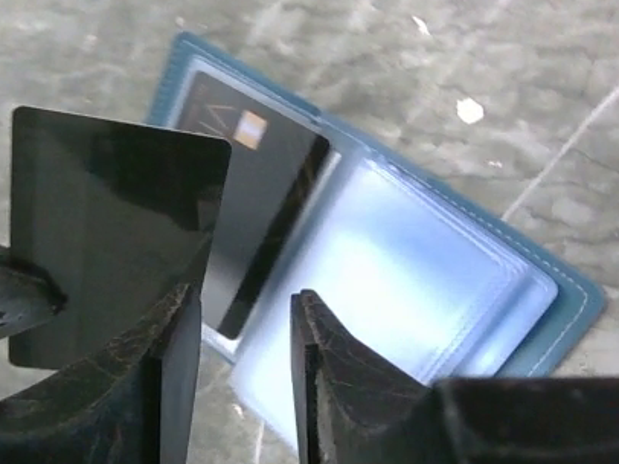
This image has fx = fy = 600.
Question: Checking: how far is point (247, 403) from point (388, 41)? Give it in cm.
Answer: around 14 cm

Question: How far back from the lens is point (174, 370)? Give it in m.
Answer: around 0.11 m

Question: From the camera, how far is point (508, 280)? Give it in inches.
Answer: around 7 in

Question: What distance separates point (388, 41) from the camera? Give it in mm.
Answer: around 188 mm

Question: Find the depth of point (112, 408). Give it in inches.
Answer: around 3 in

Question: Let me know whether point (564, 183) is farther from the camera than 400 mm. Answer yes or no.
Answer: no

